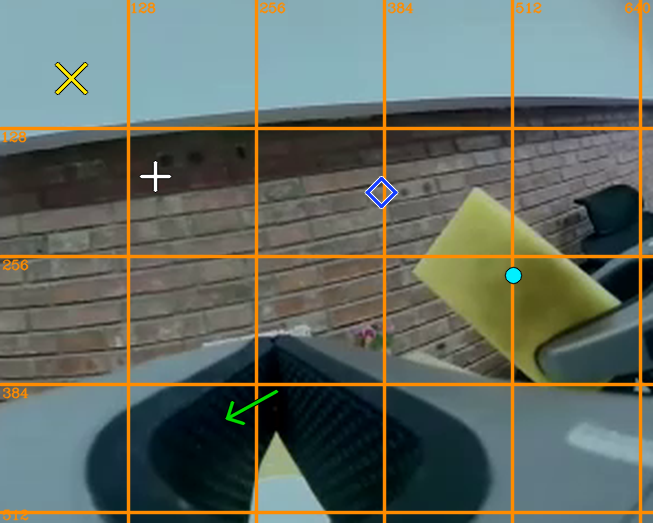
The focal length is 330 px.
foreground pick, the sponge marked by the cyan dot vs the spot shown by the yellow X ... the sponge marked by the cyan dot
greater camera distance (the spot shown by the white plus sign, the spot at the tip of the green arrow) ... the spot shown by the white plus sign
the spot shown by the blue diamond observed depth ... 93.0 cm
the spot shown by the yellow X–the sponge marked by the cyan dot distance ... 83.0 cm
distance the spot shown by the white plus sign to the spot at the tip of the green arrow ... 78.6 cm
